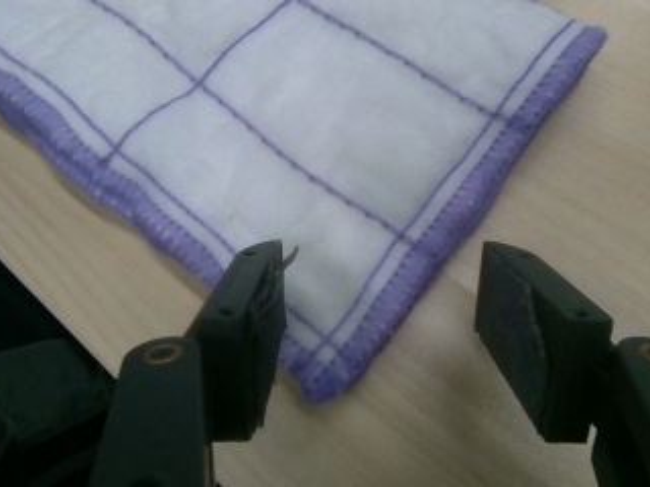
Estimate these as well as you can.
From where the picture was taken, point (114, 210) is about 13.6cm away.
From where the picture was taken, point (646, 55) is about 13.6cm away.
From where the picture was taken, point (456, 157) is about 12.8cm away.
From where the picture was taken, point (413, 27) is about 15.1cm away.
